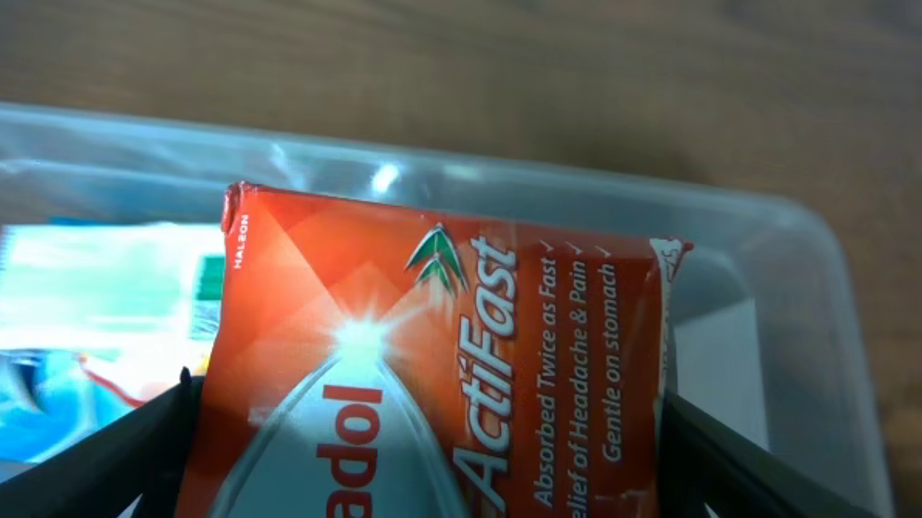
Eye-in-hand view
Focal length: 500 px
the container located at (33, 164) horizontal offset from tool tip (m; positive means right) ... -0.154
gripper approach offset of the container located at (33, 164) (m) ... 0.117
